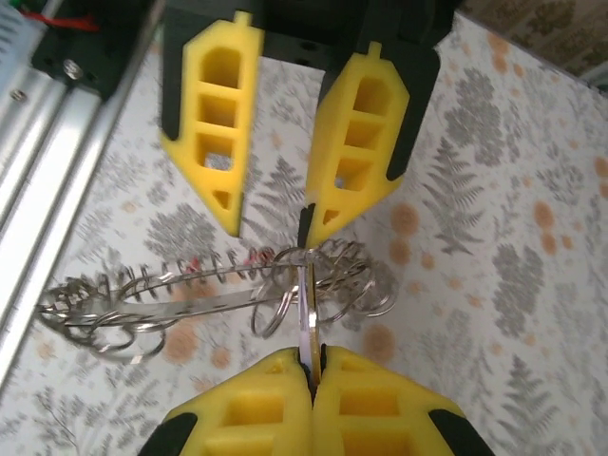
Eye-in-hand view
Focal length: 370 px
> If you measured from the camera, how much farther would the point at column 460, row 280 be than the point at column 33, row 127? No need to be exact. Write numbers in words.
thirteen centimetres
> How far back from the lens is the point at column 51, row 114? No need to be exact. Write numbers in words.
thirty-three centimetres
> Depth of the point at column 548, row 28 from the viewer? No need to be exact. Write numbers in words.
sixty-four centimetres
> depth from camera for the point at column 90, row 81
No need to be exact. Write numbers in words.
thirty-four centimetres
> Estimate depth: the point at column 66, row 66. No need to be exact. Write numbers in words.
thirty-three centimetres
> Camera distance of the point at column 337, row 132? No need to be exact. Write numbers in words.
eleven centimetres
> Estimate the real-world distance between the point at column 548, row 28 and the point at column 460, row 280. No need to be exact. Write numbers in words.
fifty-one centimetres
